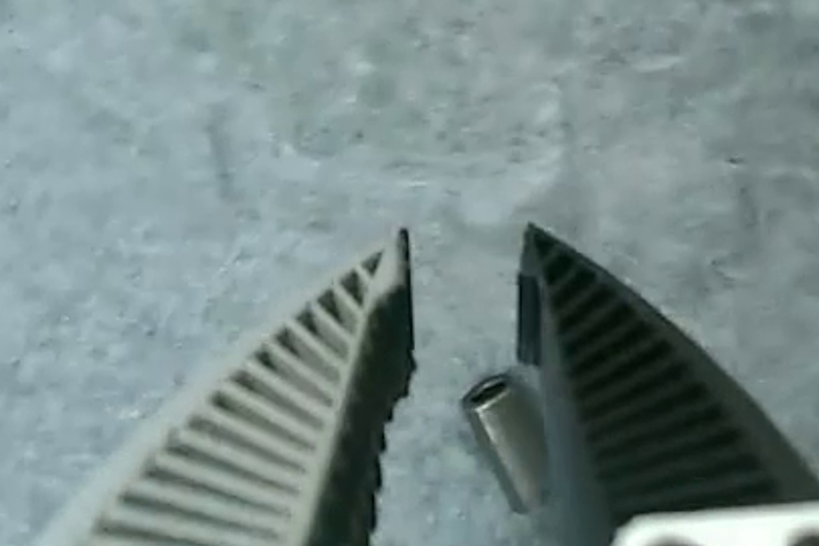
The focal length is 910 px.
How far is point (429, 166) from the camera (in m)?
0.241
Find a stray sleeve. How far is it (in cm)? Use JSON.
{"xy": [508, 431], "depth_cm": 24.8}
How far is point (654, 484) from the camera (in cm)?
8.6
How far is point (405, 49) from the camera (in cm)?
23.8
